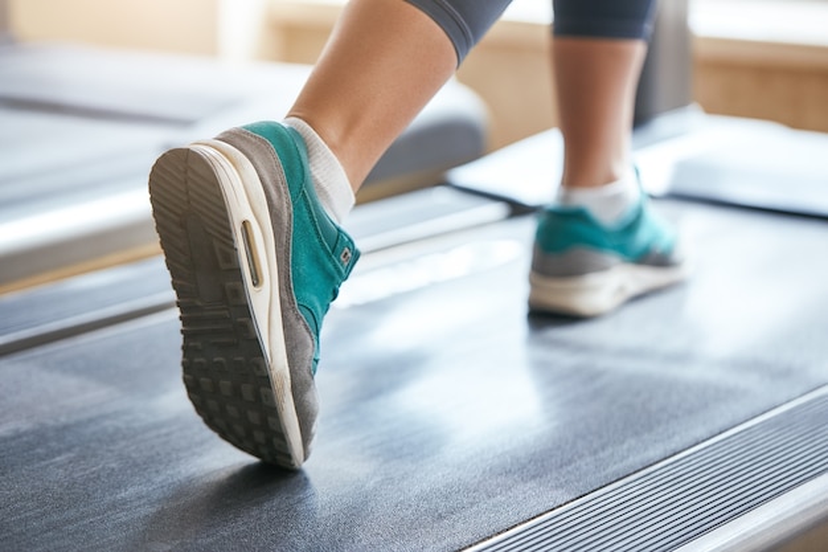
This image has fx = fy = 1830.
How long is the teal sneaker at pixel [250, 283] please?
0.8 feet
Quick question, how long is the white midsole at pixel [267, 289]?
0.8 feet
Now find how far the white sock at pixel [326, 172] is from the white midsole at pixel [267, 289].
0.3 feet
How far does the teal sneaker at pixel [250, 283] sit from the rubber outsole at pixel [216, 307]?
0.1 feet
